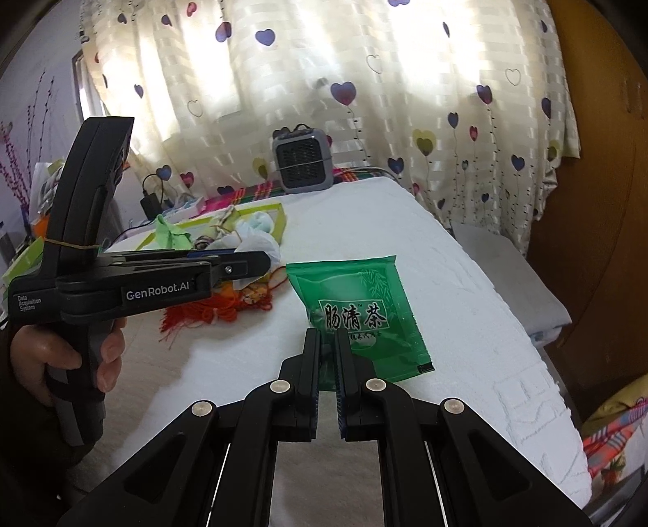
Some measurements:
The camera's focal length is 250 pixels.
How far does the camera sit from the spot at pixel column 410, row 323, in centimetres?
Around 14.0 cm.
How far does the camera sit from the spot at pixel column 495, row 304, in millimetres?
Around 199 mm.
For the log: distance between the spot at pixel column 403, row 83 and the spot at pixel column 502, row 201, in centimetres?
Around 51.4 cm.
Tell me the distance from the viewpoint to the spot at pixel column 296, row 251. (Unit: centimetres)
Around 32.8 cm.
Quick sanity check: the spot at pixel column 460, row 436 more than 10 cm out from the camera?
No.
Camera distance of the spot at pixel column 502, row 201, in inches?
Around 27.1 in.
